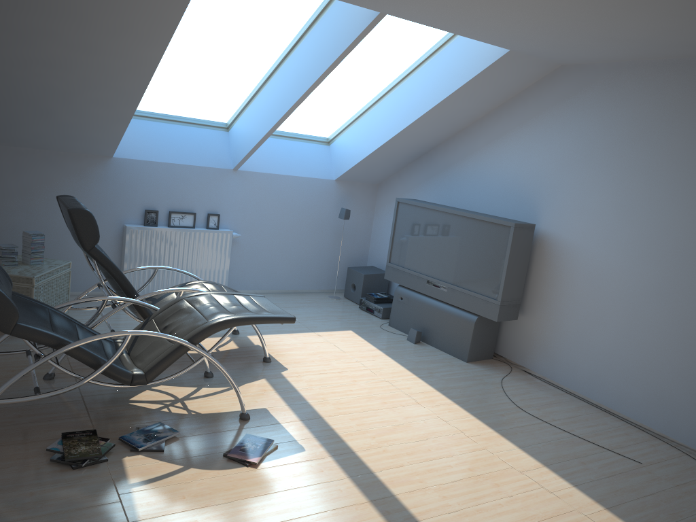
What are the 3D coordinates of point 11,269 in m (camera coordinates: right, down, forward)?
(-2.91, 0.07, 5.21)

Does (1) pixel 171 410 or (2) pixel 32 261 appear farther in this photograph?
(2) pixel 32 261

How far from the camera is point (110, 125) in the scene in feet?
18.6

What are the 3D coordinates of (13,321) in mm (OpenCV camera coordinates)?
(-1821, 332, 3286)

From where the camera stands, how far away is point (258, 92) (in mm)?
6429

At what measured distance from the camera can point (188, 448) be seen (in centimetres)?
366

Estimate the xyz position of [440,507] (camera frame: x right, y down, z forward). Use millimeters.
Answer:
(523, 1388, 3395)

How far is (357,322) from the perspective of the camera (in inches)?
270

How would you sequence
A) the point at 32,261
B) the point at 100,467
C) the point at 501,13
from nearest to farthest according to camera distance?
the point at 100,467 → the point at 501,13 → the point at 32,261

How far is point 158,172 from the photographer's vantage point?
660 centimetres

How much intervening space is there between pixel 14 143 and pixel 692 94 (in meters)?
5.95

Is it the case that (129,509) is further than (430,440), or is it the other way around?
(430,440)

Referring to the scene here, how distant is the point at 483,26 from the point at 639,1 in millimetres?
1296

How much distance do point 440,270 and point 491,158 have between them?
51.1 inches

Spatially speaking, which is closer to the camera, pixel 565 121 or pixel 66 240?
pixel 565 121

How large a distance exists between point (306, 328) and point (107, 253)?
90.6 inches

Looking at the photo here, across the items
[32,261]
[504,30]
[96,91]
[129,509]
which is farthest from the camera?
[32,261]

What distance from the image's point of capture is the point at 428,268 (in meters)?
6.47

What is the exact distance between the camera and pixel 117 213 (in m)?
6.47

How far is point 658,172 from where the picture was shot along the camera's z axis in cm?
482

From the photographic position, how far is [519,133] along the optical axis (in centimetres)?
605

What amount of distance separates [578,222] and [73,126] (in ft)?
15.5

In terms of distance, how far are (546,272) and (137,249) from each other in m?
4.25
